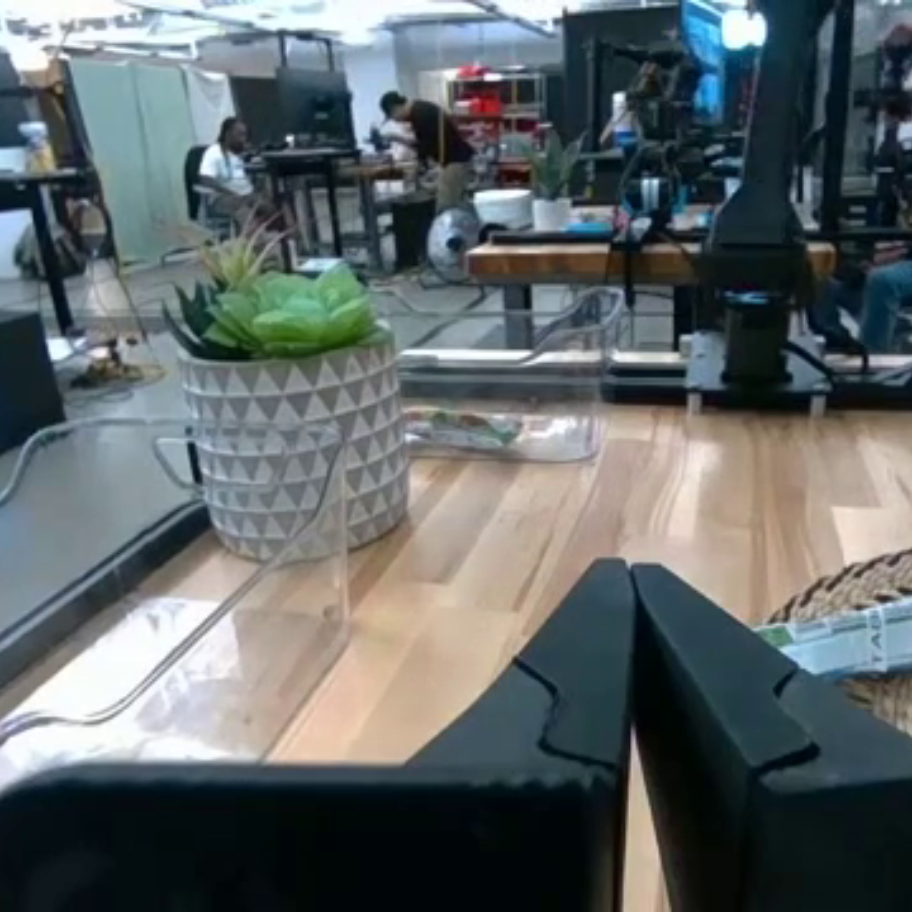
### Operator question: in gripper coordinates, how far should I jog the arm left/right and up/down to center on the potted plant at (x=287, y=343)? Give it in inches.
left by 6.6; down by 1.5

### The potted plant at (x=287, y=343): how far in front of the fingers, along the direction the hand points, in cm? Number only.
36.2

